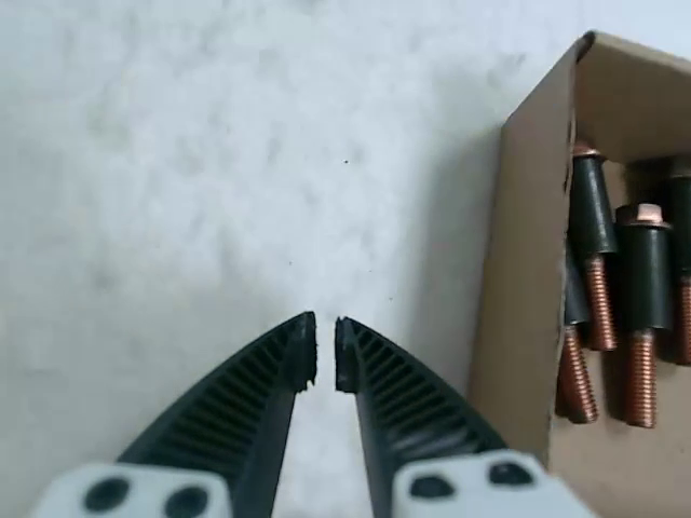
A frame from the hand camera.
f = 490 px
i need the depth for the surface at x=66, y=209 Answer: The z-distance from the camera to the surface at x=66, y=209 is 16.1 cm.
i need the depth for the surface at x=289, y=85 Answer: The z-distance from the camera to the surface at x=289, y=85 is 18.1 cm.
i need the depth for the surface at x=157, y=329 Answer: The z-distance from the camera to the surface at x=157, y=329 is 15.8 cm.
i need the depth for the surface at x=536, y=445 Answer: The z-distance from the camera to the surface at x=536, y=445 is 13.4 cm.
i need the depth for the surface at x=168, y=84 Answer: The z-distance from the camera to the surface at x=168, y=84 is 17.6 cm.
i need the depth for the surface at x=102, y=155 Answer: The z-distance from the camera to the surface at x=102, y=155 is 16.7 cm.
